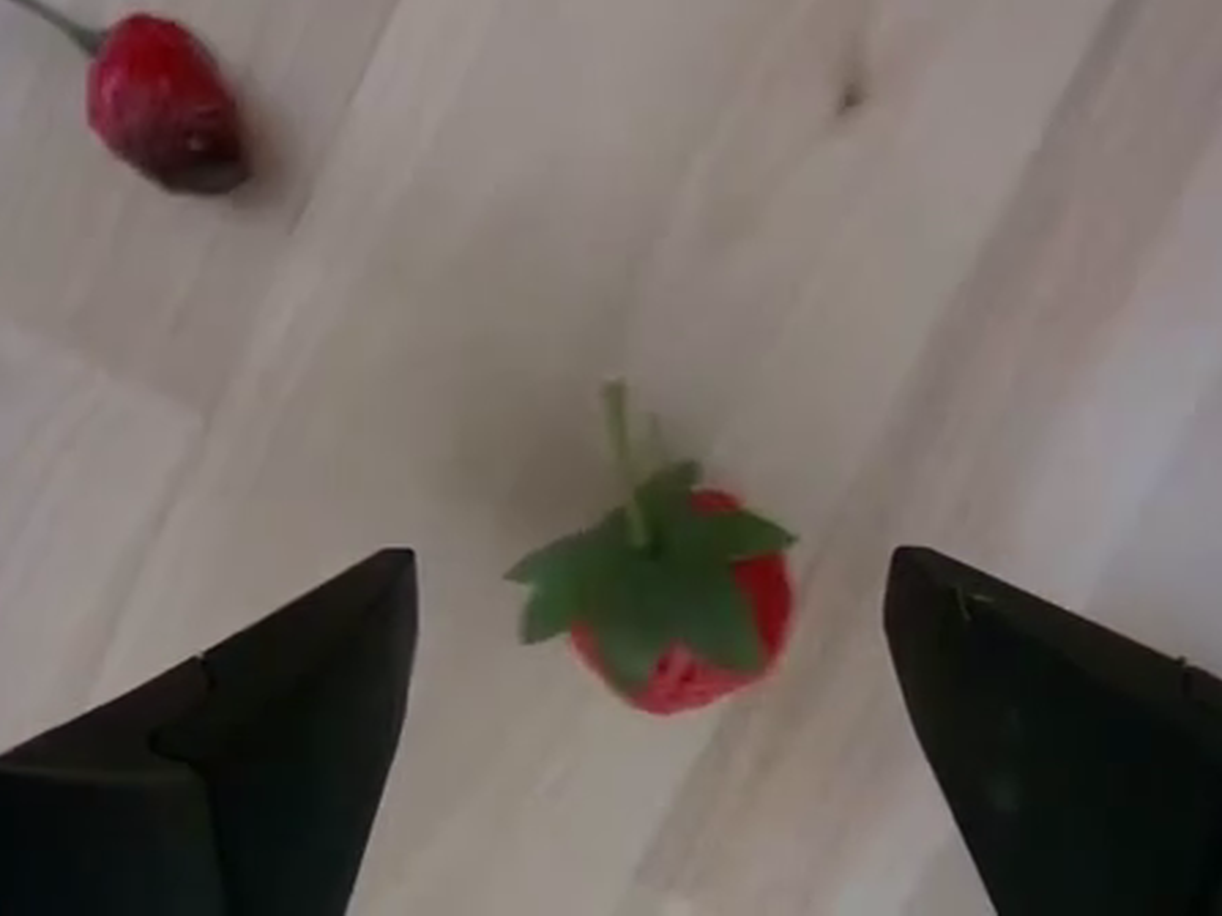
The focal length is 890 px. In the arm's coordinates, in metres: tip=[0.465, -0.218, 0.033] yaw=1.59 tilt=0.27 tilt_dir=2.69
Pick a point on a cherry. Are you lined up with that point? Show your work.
Cherry: pixel (162, 99)
Going straight down, the gripper lands at: (596, 547)
Error right in the image ~ -0.057 m
Error up in the image ~ 0.061 m
Image right, in the arm's axes = (cos(yaw), sin(yaw)) = (cos(1.59), sin(1.59)) = (-0.019, 1.000)
Image up, in the arm's axes = (-sin(yaw), cos(yaw)) = (-1.000, -0.019)
Move = error right * image right + error up * image up = -0.057 * (-0.019, 1.000) + 0.061 * (-1.000, -0.019) = (-0.060, -0.058) m
Goal = tip + move = (0.465, -0.218) + (-0.060, -0.058) = (0.405, -0.276) m
Distance to move = sqrt((-0.060)**2 + (-0.058)**2) = 0.083 m
Lined up (within 0.02 m)? 0.083 >= 0.02, so no
